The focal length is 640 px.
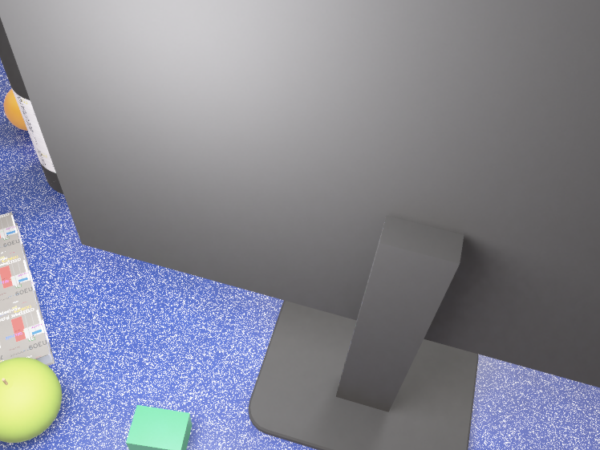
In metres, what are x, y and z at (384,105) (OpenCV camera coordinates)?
(0.050, -0.070, 0.376)

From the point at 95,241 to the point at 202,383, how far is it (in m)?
0.186

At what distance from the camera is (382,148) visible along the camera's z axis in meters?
0.403

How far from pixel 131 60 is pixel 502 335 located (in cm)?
36.0

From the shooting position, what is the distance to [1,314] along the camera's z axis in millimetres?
666

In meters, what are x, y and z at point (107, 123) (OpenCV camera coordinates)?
(-0.138, -0.073, 0.456)

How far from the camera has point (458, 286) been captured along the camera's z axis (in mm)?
493

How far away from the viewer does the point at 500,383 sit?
0.681 meters

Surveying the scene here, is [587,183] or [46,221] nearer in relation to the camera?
[587,183]

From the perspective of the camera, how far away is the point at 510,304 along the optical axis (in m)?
0.493

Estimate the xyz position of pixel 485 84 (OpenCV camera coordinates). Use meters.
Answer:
(0.100, -0.076, 0.346)

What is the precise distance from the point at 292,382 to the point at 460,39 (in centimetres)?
42.5

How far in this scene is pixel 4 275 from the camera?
2.278 ft

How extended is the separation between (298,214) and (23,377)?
1.006ft

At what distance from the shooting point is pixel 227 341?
0.689 metres

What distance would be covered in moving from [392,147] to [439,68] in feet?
0.219

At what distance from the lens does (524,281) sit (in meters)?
0.467

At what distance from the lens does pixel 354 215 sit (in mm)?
461

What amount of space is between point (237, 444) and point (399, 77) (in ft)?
1.363
